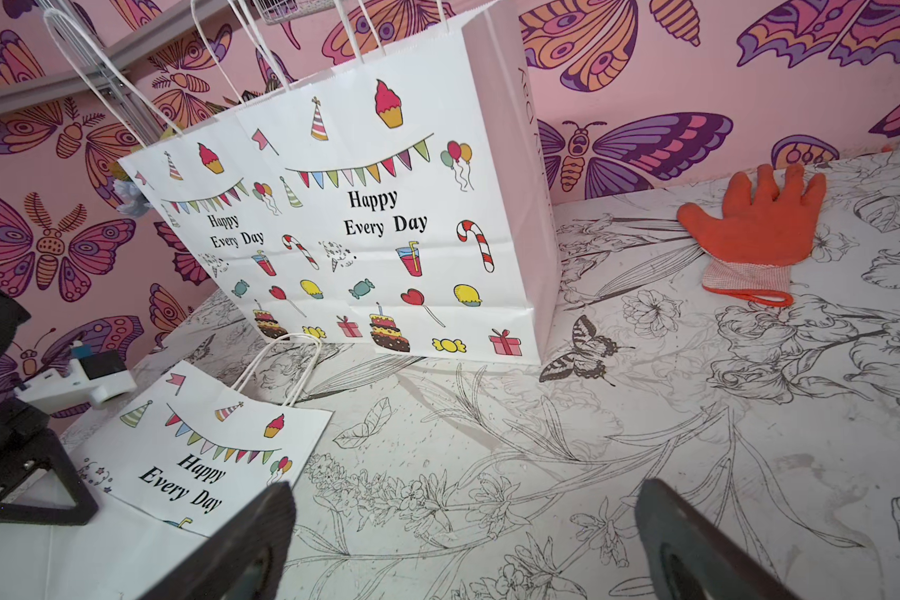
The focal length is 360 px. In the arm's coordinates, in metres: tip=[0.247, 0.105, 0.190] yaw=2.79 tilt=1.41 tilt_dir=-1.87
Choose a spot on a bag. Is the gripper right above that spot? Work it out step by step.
Bag: pixel (354, 199)
Going straight down, the gripper lands: below the picture
Error right in the picture ~ -0.093 m
Error up in the picture ~ 0.236 m
Picture right, in the arm's axes = (cos(yaw), sin(yaw)) = (cos(2.79), sin(2.79)) = (-0.939, 0.344)
Picture up, in the arm's axes = (-sin(yaw), cos(yaw)) = (-0.344, -0.939)
Move = error right * picture right + error up * picture up = -0.093 * (-0.939, 0.344) + 0.236 * (-0.344, -0.939) = (0.006, -0.254) m
Goal = tip + move = (0.247, 0.105) + (0.006, -0.254) = (0.253, -0.149) m
Length of the move = sqrt(0.006**2 + (-0.254)**2) = 0.254 m
Lined up (within 0.02 m)? 0.254 >= 0.02, so no
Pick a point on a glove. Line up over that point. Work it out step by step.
Glove: pixel (758, 241)
Going straight down, the gripper lands: below the picture
Error right in the picture ~ 0.265 m
Error up in the picture ~ 0.289 m
Picture right, in the arm's axes = (cos(yaw), sin(yaw)) = (cos(2.79), sin(2.79)) = (-0.939, 0.344)
Picture up, in the arm's axes = (-sin(yaw), cos(yaw)) = (-0.344, -0.939)
Move = error right * picture right + error up * picture up = 0.265 * (-0.939, 0.344) + 0.289 * (-0.344, -0.939) = (-0.348, -0.180) m
Goal = tip + move = (0.247, 0.105) + (-0.348, -0.180) = (-0.101, -0.075) m
Length of the move = sqrt((-0.348)**2 + (-0.180)**2) = 0.392 m
Lined up already (within 0.02 m)? 0.392 >= 0.02, so no
